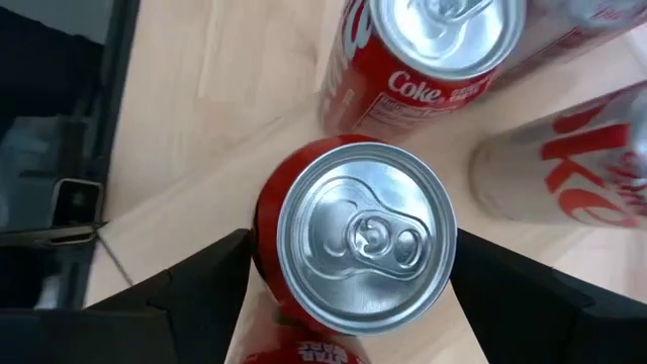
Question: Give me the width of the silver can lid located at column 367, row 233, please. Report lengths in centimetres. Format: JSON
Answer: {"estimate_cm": 5.2}

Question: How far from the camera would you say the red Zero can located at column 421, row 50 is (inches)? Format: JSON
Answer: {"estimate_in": 4.2}

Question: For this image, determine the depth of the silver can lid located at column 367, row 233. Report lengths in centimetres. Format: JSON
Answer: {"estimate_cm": 9.3}

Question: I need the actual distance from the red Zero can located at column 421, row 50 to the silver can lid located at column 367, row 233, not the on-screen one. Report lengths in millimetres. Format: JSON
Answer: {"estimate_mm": 62}

